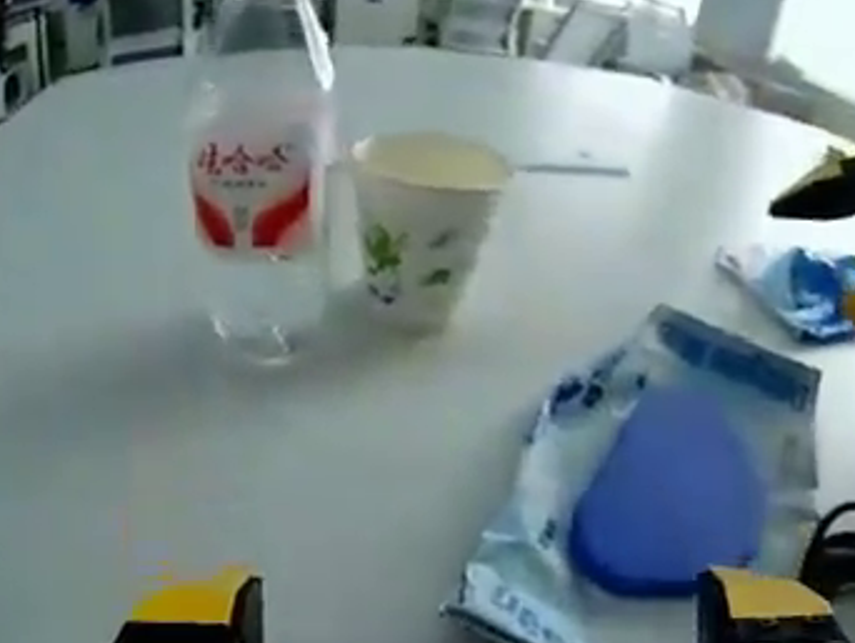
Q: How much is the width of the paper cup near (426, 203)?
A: 2.2 inches.
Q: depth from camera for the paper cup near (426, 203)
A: 8.1 inches.
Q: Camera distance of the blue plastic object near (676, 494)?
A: 7.6 inches.
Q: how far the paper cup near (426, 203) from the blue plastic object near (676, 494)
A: 6.0 inches.
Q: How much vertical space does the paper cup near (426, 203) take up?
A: 3.2 inches.
